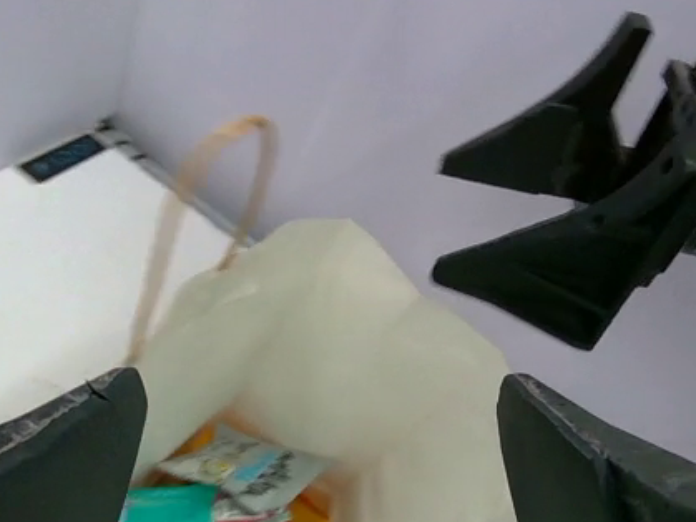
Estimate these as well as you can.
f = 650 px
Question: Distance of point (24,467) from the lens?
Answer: 9.4 centimetres

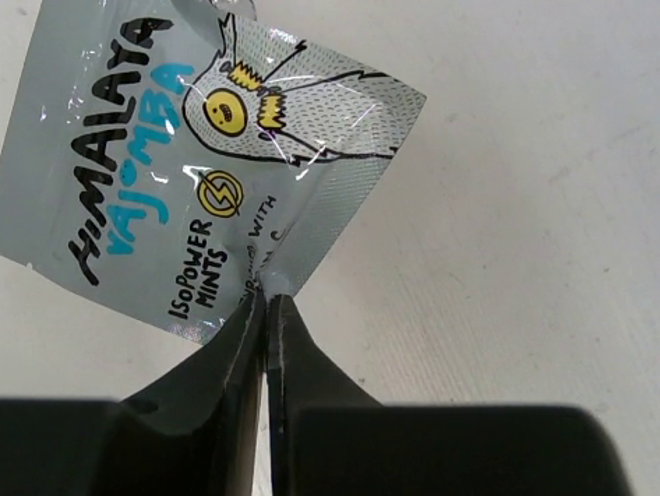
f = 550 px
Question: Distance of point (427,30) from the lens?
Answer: 31.4 centimetres

